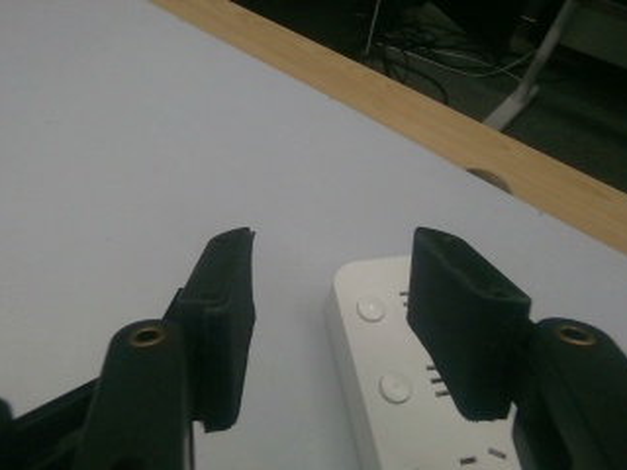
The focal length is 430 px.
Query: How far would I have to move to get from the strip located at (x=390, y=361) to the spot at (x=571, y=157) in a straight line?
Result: 151.0 cm
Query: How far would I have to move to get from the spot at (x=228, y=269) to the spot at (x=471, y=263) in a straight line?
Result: 4.7 cm
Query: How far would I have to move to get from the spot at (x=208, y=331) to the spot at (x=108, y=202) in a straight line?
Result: 25.6 cm
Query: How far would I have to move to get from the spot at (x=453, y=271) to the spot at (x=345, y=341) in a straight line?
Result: 14.4 cm
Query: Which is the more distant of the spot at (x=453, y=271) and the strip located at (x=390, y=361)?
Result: The strip located at (x=390, y=361)
